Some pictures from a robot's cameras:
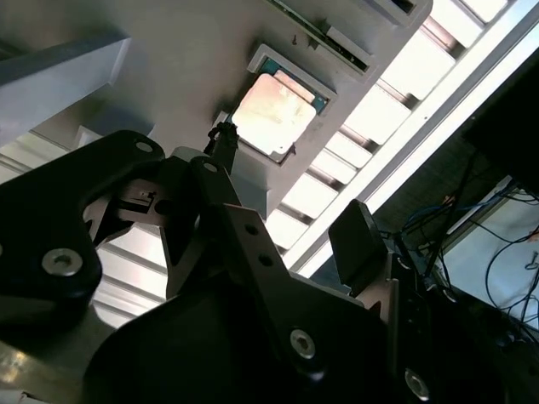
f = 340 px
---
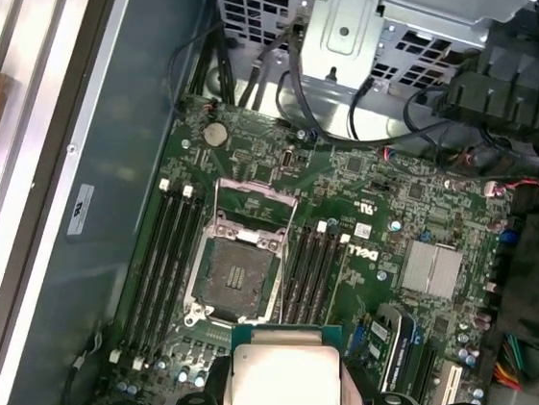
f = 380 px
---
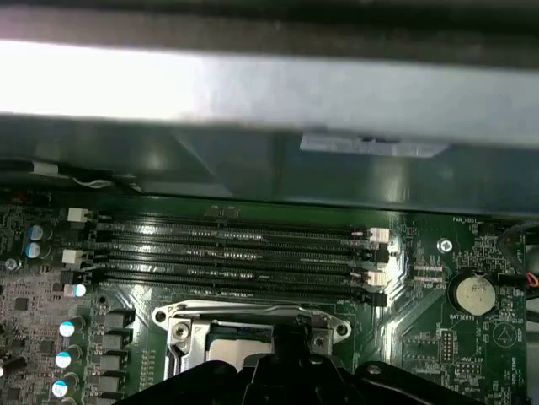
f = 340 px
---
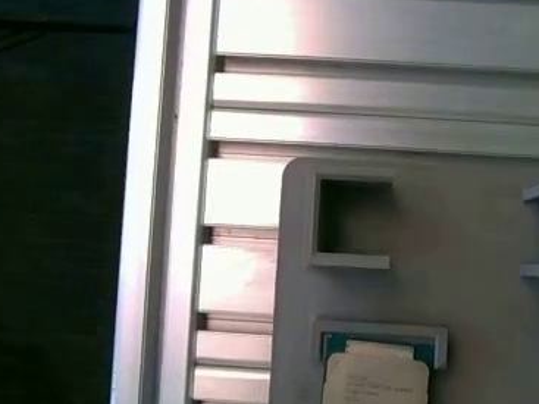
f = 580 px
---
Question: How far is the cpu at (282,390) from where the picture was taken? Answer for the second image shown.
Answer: About 14.7 cm

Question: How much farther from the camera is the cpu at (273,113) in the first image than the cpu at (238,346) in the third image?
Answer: 4.5 cm

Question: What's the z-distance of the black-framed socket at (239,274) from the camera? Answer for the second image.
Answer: About 32.6 cm

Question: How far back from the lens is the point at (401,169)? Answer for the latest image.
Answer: About 25.9 cm

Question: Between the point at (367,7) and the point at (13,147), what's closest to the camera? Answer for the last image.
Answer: The point at (367,7)

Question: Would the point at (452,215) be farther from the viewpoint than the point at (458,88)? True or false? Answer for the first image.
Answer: True

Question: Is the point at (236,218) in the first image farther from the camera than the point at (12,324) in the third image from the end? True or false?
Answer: False

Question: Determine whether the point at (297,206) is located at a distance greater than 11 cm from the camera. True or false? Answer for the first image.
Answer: True

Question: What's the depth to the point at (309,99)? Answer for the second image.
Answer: About 35.5 cm

